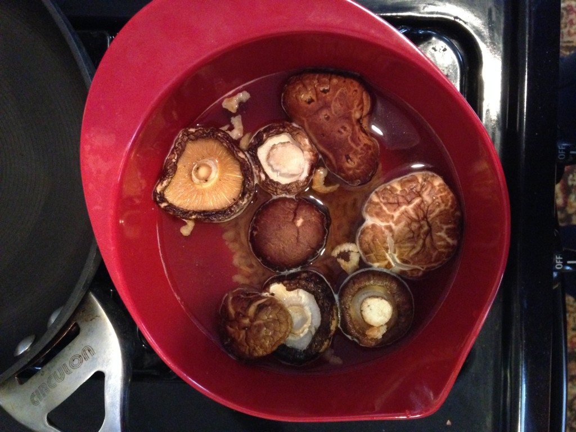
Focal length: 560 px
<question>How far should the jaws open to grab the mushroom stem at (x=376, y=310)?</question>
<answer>Maybe 1.7 cm.</answer>
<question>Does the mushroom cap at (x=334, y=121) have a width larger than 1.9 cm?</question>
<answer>yes</answer>
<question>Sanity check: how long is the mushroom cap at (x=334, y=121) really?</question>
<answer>I'd put the mushroom cap at (x=334, y=121) at 7.0 cm.</answer>
